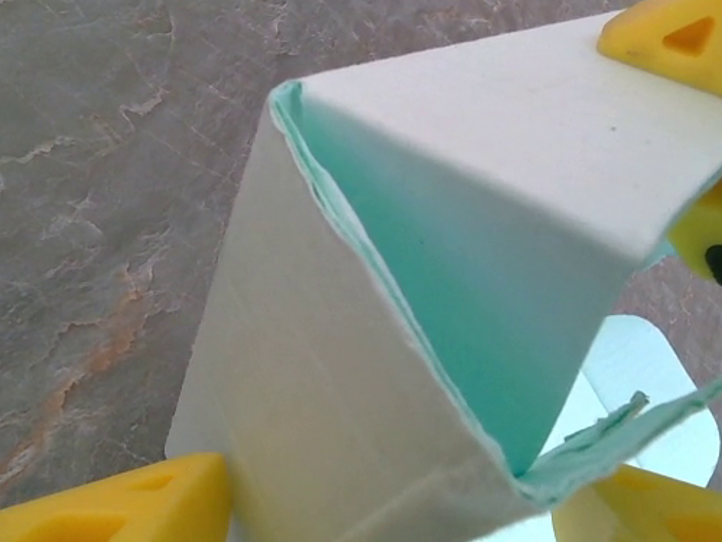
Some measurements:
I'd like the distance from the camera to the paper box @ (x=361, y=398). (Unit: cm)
6.0
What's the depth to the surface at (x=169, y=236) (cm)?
14.9
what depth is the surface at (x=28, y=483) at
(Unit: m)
0.115
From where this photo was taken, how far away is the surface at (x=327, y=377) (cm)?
6.4
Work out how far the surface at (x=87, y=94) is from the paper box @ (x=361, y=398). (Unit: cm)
13.0
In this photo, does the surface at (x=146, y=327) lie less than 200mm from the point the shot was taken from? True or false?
True
